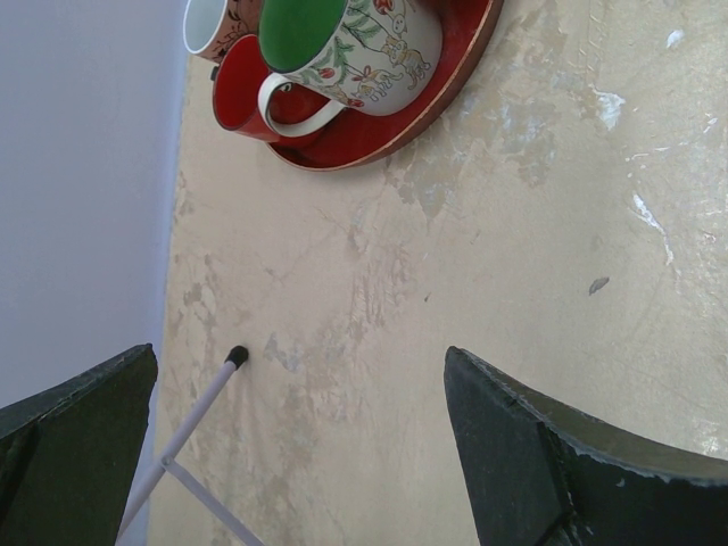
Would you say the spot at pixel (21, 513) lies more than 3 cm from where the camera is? yes
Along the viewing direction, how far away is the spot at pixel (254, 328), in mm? Close to 536 mm.
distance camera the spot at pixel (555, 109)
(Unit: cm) I'd estimate 34.1 cm.
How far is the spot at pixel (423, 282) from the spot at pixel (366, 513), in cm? Best guess: 20.4 cm.
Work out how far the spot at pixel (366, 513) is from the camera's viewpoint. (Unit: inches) Its depth is about 16.4 in.
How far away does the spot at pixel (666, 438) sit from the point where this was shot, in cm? The camera is 28.6 cm from the spot at pixel (666, 438).
